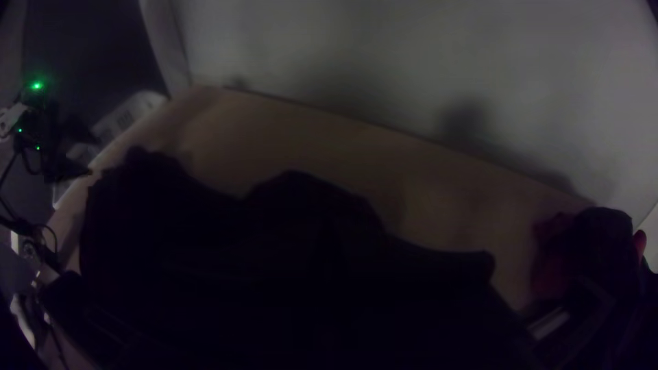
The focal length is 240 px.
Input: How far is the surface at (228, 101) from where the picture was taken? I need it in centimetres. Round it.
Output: It's about 54 centimetres away.
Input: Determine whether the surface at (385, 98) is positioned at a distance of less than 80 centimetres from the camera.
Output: yes
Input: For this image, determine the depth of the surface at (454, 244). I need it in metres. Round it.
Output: Depth: 0.23 metres.
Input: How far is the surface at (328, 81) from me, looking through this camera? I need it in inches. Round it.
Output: It's about 22 inches away.
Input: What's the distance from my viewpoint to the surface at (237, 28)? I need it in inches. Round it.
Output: Somewhere near 24 inches.
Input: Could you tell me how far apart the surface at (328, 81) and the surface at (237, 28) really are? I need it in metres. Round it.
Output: It comes to 0.35 metres.
